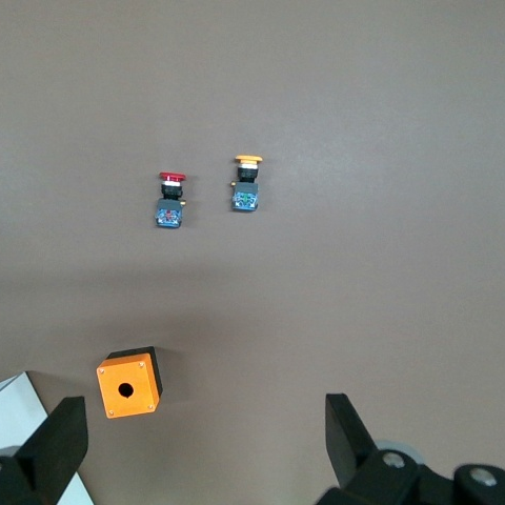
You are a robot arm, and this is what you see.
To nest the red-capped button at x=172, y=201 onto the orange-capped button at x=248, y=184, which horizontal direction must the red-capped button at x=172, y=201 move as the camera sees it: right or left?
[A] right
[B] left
A
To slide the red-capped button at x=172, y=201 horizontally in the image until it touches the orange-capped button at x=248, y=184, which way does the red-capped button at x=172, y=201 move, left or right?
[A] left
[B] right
B
